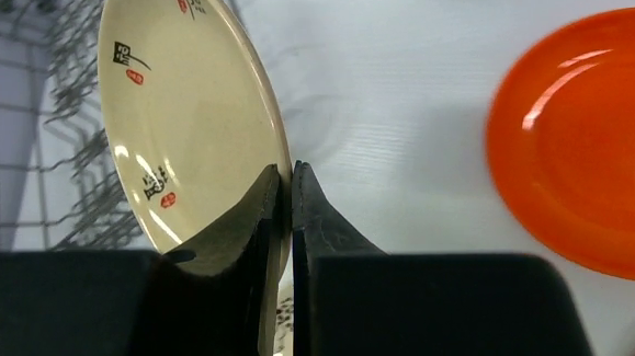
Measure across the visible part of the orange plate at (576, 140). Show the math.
Actual size ≈ 14.0 cm
Edges: (569, 24), (569, 259)
Apparent size = 259 − 24 = 235 px
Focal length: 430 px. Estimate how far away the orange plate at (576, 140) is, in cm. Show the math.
Depth = focal length × actual size / apparent size = 430 × 14.0 / 235 = 25.6 cm
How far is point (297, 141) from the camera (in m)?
0.392
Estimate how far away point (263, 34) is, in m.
0.442
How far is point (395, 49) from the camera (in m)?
0.351
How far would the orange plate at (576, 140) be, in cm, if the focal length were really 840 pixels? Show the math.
Depth = focal length × actual size / apparent size = 840 × 14.0 / 235 = 50.0 cm
